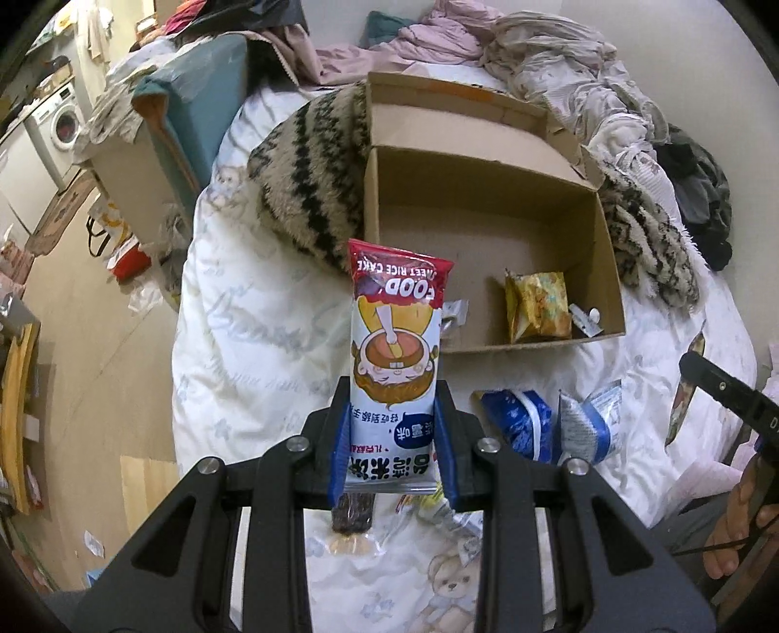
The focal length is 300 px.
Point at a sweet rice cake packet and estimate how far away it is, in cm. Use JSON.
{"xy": [396, 369], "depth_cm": 10.1}
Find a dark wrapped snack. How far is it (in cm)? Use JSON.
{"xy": [351, 513], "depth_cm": 21.9}
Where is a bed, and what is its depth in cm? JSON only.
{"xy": [253, 317], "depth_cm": 30.2}
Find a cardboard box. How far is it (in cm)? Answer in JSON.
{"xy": [487, 209], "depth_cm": 35.9}
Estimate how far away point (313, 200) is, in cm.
30.0
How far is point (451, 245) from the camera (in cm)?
35.2
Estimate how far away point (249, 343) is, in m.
0.29
